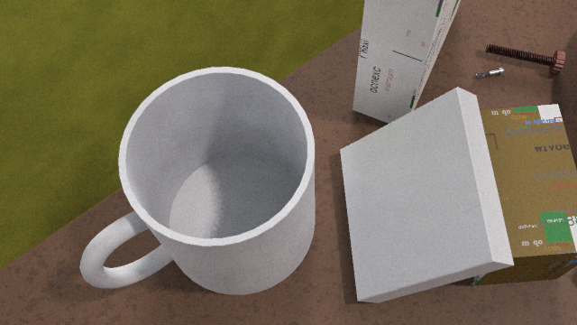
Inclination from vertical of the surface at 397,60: 0°
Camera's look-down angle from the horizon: 66°
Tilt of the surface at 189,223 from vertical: 90°
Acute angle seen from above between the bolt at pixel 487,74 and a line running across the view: 13°
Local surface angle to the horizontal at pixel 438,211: 48°
